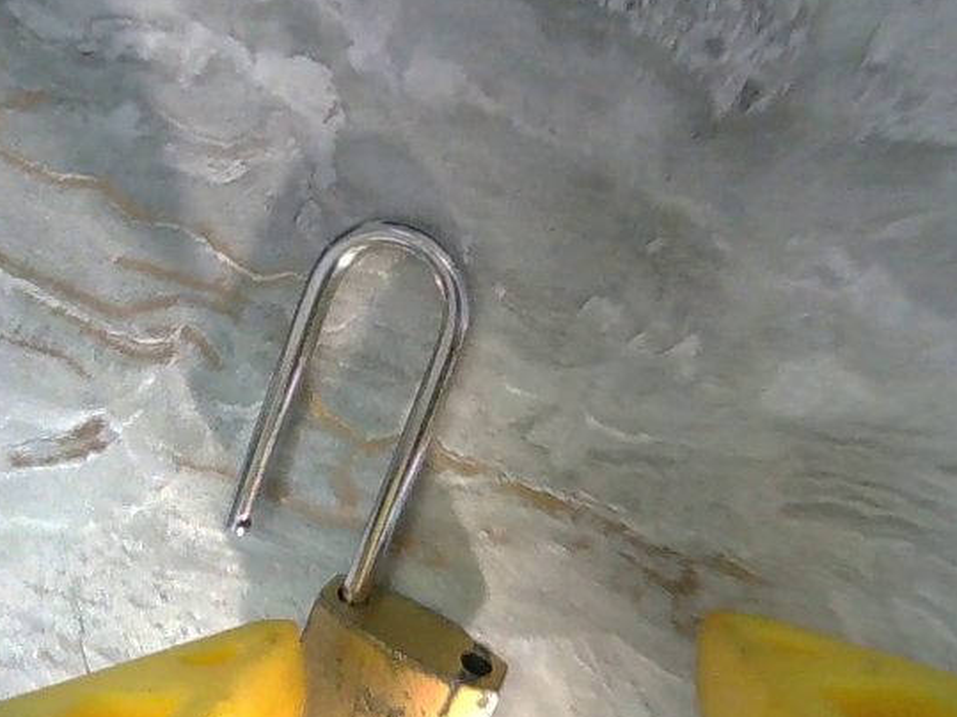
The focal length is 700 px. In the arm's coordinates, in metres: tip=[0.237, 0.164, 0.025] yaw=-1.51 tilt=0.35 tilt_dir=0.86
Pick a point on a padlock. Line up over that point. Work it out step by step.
Padlock: at (395, 689)
Going straight down, the gripper lands at: (520, 608)
Error right in the picture ≈ -0.014 m
Error up in the picture ≈ -0.007 m
Picture right, in the arm's axes = (cos(yaw), sin(yaw)) = (cos(-1.51), sin(-1.51)) = (0.061, -0.998)
Picture up, in the arm's axes = (-sin(yaw), cos(yaw)) = (0.998, 0.061)
Move = error right × picture right + error up × picture up = -0.014 × (0.061, -0.998) + (-0.007) × (0.998, 0.061) = (-0.008, 0.014) m
New position = tip + move = (0.237, 0.164) + (-0.008, 0.014) = (0.229, 0.178) m
Distance to move = √((-0.008)² + 0.014²) = 0.016 m
Lined up before moving (within 0.02 m)? 0.016 < 0.02, so yes
